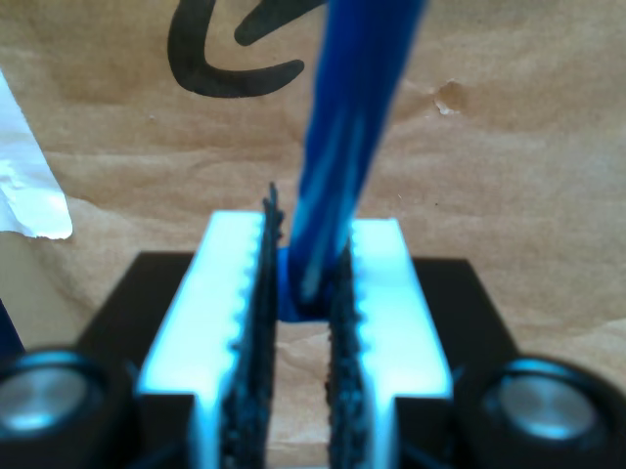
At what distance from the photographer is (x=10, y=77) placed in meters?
0.246

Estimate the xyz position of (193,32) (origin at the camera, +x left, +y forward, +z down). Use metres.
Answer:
(0.049, 0.230, -0.077)

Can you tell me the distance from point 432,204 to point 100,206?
0.528ft

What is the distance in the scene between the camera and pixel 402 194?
285 mm

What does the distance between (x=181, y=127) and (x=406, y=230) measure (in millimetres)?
119

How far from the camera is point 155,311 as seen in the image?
0.261 ft

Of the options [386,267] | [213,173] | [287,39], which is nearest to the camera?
[386,267]

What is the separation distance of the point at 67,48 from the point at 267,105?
3.18 inches

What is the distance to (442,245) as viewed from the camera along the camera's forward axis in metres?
0.302

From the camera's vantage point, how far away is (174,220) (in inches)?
11.65

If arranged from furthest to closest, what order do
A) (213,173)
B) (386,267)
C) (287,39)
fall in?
(213,173) > (287,39) > (386,267)

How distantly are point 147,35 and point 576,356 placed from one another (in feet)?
0.924

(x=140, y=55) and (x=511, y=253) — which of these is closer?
(x=140, y=55)

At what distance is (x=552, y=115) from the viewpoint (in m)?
0.251

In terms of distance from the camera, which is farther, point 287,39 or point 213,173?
point 213,173

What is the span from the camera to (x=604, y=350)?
1.113ft

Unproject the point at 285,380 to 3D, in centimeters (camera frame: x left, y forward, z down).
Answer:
(2.1, 36.0, 8.9)

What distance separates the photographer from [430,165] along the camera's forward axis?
273mm

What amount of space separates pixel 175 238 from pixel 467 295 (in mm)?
237

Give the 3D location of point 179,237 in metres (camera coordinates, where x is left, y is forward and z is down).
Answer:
(0.071, 0.302, 0.003)

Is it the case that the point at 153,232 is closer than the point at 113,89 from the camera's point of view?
No

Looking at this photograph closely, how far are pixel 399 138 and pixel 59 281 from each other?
7.74 inches

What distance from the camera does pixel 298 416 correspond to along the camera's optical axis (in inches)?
14.65
